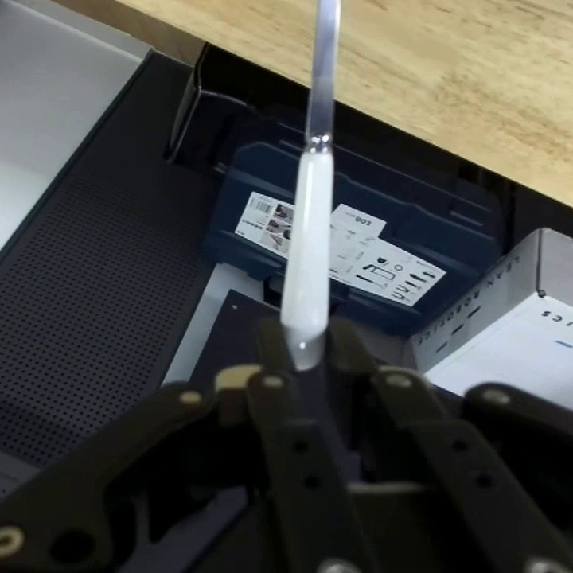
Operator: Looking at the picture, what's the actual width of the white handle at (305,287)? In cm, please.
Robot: 1.1 cm
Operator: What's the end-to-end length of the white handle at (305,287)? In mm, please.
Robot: 59 mm
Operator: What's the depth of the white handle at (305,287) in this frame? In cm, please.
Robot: 15.8 cm
